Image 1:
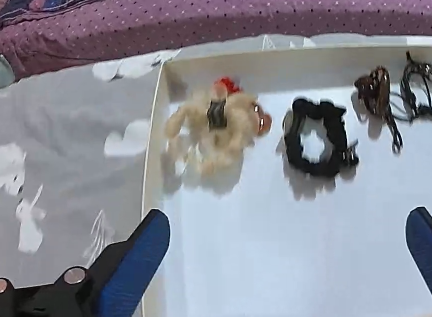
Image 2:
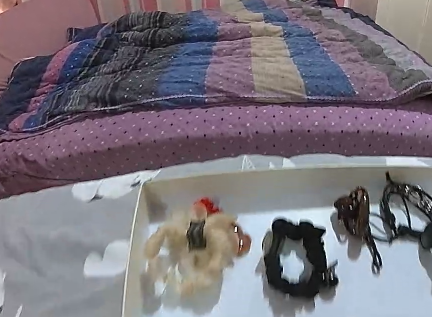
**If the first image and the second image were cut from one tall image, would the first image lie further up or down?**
down

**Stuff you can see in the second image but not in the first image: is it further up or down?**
up

